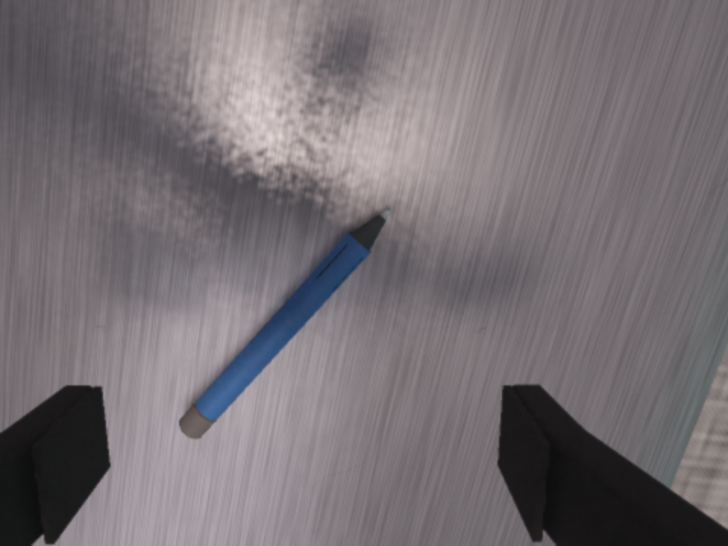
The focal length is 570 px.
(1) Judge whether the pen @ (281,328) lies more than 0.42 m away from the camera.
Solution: Nope.
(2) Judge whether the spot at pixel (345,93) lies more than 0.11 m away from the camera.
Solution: Yep.
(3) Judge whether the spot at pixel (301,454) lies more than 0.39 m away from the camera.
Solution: Nope.
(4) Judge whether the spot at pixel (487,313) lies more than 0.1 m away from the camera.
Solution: Yep.
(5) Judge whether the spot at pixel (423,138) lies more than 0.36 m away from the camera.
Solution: Nope.
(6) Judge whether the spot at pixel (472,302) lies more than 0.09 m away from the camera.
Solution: Yep.
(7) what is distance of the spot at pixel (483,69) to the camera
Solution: 0.198 m.
